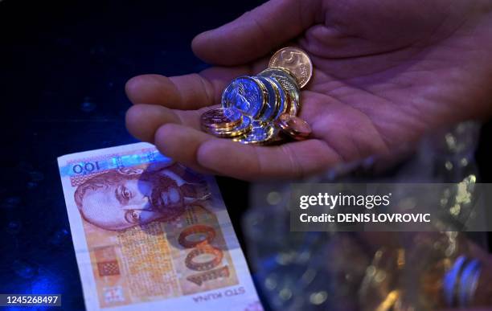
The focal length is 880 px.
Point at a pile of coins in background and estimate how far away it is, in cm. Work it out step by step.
Pixel: (264, 103)
Edges: (218, 137), (312, 65)
Span in pixels = √((312 − 218)² + (137 − 65)²) = 118 px
Real span ≈ 5.4 cm
Depth = focal length × real span ÷ span in pixels = 880 × 5.4 ÷ 118 = 40.3 cm
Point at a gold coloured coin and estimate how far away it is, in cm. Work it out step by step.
Pixel: (231, 130)
Edges: (205, 131), (251, 124)
Span in pixels = √((251 − 205)² + (131 − 124)²) = 47 px
Real span ≈ 2.0 cm
Depth = focal length × real span ÷ span in pixels = 880 × 2.0 ÷ 47 = 37.4 cm
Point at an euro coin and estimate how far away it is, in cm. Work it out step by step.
Pixel: (285, 87)
Edges: (273, 67), (298, 112)
Span in pixels = √((298 − 273)² + (112 − 67)²) = 51 px
Real span ≈ 2.4 cm
Depth = focal length × real span ÷ span in pixels = 880 × 2.4 ÷ 51 = 41.4 cm
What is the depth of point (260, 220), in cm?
34.4
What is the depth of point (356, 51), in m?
0.42
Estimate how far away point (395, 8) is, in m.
0.40
